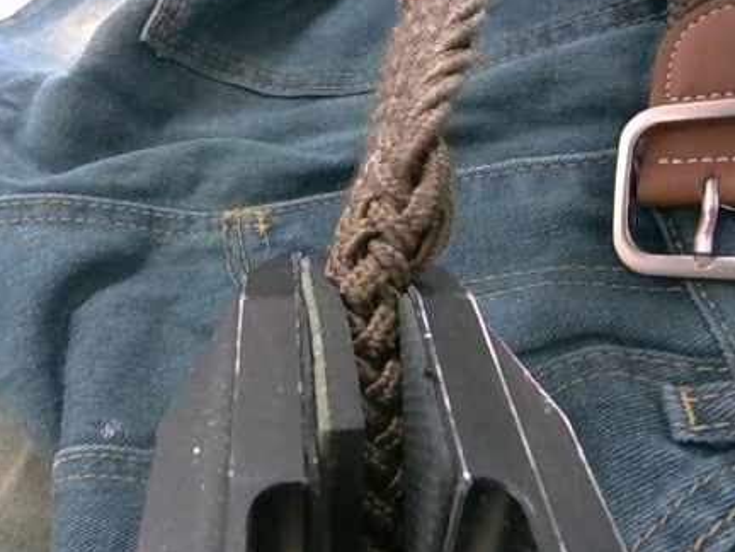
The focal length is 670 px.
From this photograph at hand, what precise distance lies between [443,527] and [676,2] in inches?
7.13

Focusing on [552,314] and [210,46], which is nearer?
[552,314]

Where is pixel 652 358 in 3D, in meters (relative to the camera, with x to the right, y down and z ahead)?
(0.066, 0.019, 0.163)

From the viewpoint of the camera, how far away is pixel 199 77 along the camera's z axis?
260mm

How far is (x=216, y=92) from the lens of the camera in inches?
10.26

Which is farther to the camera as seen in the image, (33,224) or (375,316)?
(33,224)

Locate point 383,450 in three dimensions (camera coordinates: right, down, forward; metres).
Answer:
(0.001, 0.018, 0.071)

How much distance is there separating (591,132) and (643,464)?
96 millimetres

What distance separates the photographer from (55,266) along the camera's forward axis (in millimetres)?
235

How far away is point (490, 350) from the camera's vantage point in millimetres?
71

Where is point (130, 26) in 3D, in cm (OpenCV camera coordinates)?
(-9.5, -9.9, 25.5)

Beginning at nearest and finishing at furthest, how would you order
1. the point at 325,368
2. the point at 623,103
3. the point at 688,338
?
1. the point at 325,368
2. the point at 688,338
3. the point at 623,103

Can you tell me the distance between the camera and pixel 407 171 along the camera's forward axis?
3.24 inches

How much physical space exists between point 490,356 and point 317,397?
0.018 metres

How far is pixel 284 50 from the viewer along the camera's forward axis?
26.5 cm

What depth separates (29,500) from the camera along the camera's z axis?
216 millimetres

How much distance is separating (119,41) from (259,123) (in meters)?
0.067

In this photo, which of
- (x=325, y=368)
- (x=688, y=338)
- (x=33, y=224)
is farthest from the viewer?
(x=33, y=224)

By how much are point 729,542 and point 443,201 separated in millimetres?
99

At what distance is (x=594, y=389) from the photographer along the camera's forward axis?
16.4 cm

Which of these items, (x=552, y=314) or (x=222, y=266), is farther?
(x=222, y=266)

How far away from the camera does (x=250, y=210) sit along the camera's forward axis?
9.04 inches

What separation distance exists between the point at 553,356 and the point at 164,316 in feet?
0.399
